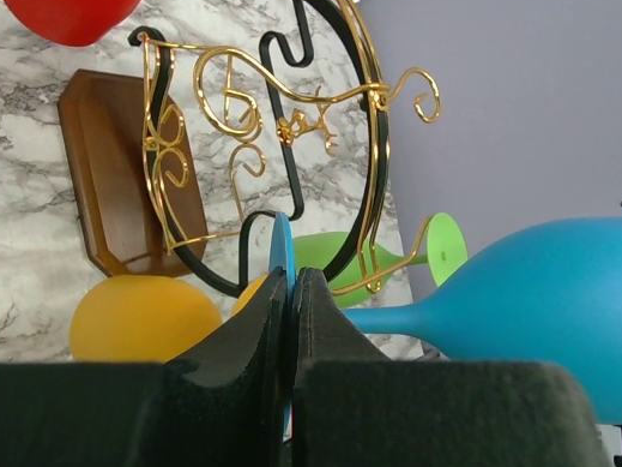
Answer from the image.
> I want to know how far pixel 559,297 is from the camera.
15.3 cm
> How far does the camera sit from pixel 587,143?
74.3 cm
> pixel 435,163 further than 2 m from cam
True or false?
false
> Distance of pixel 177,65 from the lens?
55.5 cm
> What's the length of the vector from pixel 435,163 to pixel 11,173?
72.3 cm
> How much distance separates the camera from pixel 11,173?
39.2 cm
